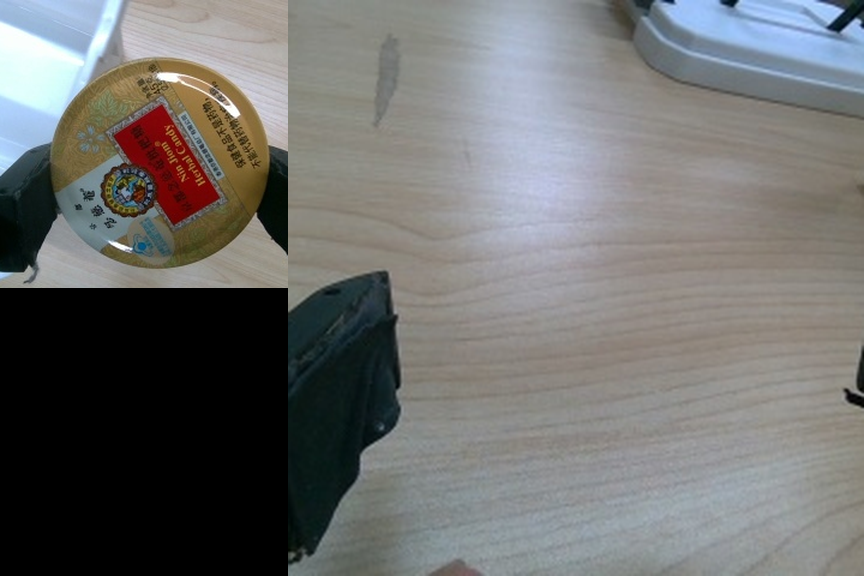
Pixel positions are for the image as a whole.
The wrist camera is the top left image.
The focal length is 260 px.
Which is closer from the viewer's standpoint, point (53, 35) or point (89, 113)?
point (89, 113)

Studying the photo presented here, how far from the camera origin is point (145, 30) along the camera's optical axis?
24.0 centimetres

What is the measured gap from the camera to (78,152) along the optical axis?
0.245ft

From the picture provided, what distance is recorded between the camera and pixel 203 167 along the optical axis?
75 mm

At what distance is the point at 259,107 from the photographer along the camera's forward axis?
246 mm

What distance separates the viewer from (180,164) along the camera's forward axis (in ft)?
0.246

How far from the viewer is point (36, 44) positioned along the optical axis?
240mm

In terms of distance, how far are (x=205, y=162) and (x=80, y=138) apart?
36mm

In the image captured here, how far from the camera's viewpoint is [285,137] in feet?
0.816

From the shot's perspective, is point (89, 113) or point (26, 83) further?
point (26, 83)

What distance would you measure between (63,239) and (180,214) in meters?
0.210

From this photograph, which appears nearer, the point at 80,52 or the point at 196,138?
the point at 196,138

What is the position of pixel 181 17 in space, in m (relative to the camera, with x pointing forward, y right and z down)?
(0.240, 0.034, -0.116)

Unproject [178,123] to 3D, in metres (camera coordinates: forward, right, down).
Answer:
(0.073, 0.009, -0.006)

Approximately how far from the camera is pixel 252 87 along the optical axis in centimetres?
24.5

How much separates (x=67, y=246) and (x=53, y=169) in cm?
20.4

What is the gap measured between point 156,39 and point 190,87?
0.187 meters

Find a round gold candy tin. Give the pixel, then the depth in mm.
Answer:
(160, 161), 75 mm
